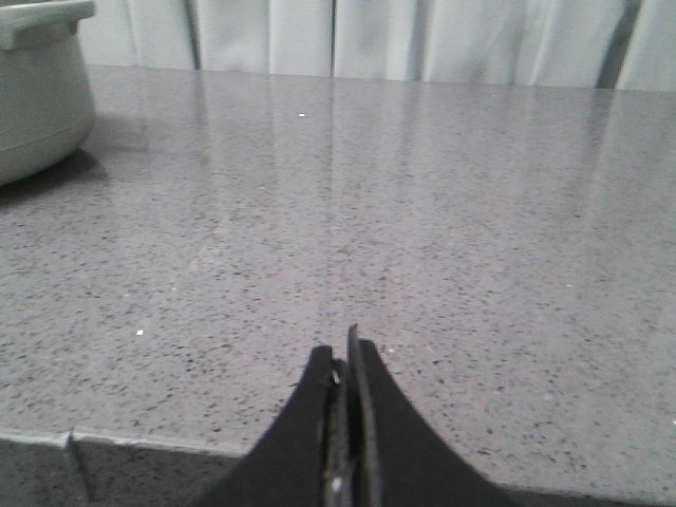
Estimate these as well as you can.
Say how far the pot at pixel (37, 95) is from the spot at pixel (405, 375). No need to be exact. Tell me briefly.
The distance is about 30 cm.
How far is the pot at pixel (37, 95) from where the picture was taken? No need to be exact. Tell me briefly.
That's 35 cm.
From the camera, how far is the spot at pixel (472, 424)? No need to be exact. Tell me briefly.
The camera is 20 cm from the spot at pixel (472, 424).
How far is the spot at pixel (410, 316) from where the picture was taken? No need to be exact. Tell me briefly.
The spot at pixel (410, 316) sits about 25 cm away.
Is the spot at pixel (311, 41) less than 120 cm out from the lens? (yes/no)
Yes.
Estimate the real-world distance between the spot at pixel (475, 207) and the spot at pixel (311, 41). No need to be exact. Tell me briefly.
About 45 cm apart.
Pick the farther one: the spot at pixel (475, 207) or the spot at pixel (405, 375). Tell me briefly.
The spot at pixel (475, 207).
